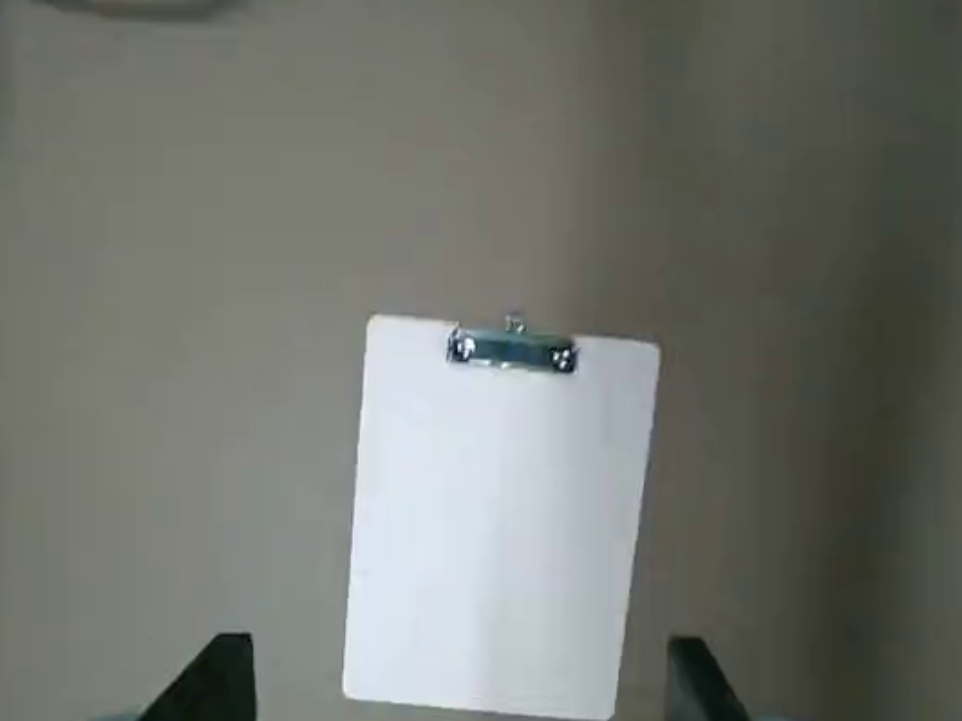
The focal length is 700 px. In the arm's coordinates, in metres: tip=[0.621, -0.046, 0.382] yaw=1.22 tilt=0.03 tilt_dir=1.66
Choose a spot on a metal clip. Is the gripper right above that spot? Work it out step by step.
Metal clip: pixel (501, 347)
Where the gripper would land: (484, 430)
Offset right in the picture: about 0.014 m
Offset up in the picture: about 0.063 m
Picture right, in the arm's axes = (cos(yaw), sin(yaw)) = (cos(1.22), sin(1.22)) = (0.344, 0.939)
Picture up, in the arm's axes = (-sin(yaw), cos(yaw)) = (-0.939, 0.344)
Move = offset right * picture right + offset up * picture up = 0.014 * (0.344, 0.939) + 0.063 * (-0.939, 0.344) = (-0.054, 0.035) m
New position = tip + move = (0.621, -0.046) + (-0.054, 0.035) = (0.567, -0.011) m
Distance to move = sqrt((-0.054)^2 + 0.035^2) = 0.064 m
Lined up (within 0.02 m)? 0.064 >= 0.02, so no
